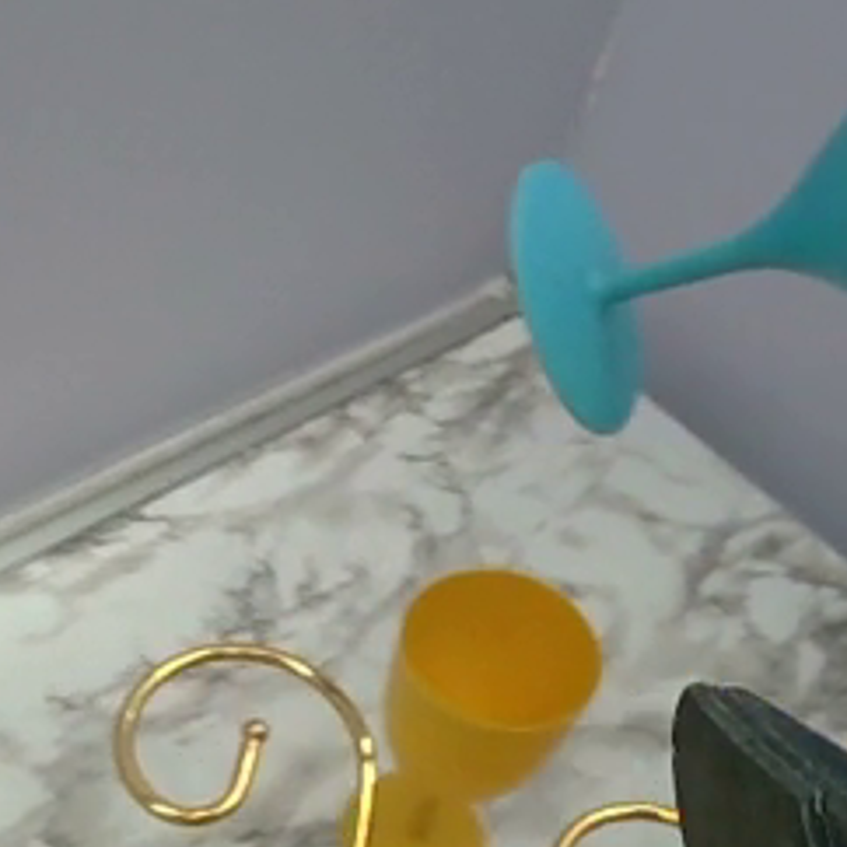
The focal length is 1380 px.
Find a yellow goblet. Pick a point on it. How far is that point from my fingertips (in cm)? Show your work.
Where the fingertips would meet: pixel (296, 717), depth ≈ 14.9 cm
Yellow goblet: pixel (495, 677), depth ≈ 60.8 cm
Ahead = object depth - fingertip depth = 60.8 - 14.9 = 45.9 cm
Right of the fingertips ≈ 6.6 cm
Down from the fingertips ≈ 3.9 cm
Total distance = sqrt(ahead^2 + right^2 + down^2) = sqrt(45.9^2 + 6.6^2 + 3.9^2) = 46.5 cm
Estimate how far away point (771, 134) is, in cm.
83.3
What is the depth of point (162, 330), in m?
0.765
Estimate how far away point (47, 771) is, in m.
0.666
